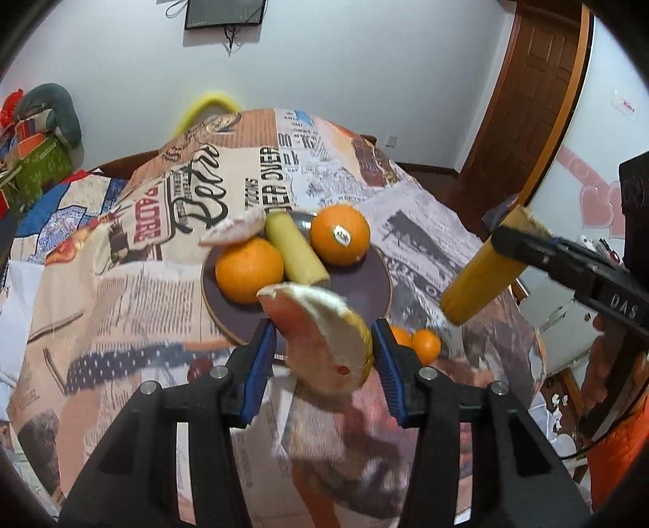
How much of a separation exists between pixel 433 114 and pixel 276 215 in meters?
1.943

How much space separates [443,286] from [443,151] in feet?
7.044

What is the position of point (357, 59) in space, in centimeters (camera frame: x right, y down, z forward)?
(19.6, -122.6, 113.4)

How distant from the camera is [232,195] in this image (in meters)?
0.359

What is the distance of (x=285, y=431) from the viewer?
0.150 meters

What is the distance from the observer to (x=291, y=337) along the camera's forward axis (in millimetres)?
114

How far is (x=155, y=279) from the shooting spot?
0.703ft

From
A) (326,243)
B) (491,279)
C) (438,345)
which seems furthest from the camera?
(326,243)

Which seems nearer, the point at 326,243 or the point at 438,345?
the point at 438,345

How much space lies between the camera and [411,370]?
0.079m

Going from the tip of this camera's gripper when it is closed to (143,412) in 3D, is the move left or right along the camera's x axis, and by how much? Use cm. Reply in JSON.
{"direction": "left", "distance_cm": 5.5}

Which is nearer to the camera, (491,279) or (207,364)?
(491,279)

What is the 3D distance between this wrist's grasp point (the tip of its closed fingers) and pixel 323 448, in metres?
0.100

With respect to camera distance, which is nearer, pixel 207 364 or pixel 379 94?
pixel 207 364

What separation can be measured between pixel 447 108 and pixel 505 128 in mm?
526

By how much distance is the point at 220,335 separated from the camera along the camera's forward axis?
0.199 metres

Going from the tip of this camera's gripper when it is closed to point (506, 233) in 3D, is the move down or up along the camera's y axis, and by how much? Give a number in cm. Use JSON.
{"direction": "up", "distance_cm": 5.2}

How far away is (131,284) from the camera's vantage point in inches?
7.82

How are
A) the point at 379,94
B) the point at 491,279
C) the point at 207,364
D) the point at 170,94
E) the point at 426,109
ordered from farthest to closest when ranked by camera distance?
the point at 426,109 → the point at 379,94 → the point at 170,94 → the point at 207,364 → the point at 491,279

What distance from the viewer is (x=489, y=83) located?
1374 millimetres

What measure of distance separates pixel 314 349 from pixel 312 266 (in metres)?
0.131

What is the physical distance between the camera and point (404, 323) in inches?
9.43

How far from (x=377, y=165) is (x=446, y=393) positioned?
570 millimetres

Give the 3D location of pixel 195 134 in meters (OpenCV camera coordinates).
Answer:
(-0.330, -0.324, 0.511)

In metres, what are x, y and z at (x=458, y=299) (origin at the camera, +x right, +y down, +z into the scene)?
(0.101, 0.029, 0.169)

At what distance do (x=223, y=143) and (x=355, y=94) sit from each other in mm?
1259

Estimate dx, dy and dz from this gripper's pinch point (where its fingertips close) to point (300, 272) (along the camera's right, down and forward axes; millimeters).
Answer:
(-23, -25, 101)
